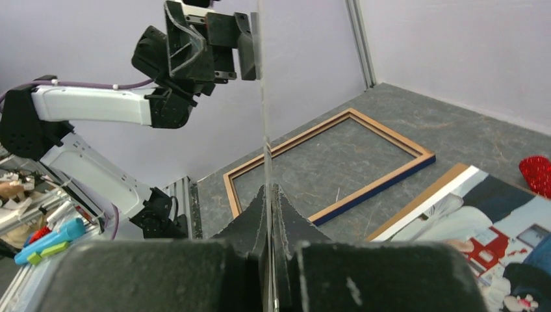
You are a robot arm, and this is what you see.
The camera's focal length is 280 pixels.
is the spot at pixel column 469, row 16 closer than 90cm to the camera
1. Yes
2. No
1. Yes
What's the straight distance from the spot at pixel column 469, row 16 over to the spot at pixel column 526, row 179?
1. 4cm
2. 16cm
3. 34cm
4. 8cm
3. 34cm
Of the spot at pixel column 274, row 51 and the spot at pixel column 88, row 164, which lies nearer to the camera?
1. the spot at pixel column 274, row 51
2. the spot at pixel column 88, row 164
2. the spot at pixel column 88, row 164
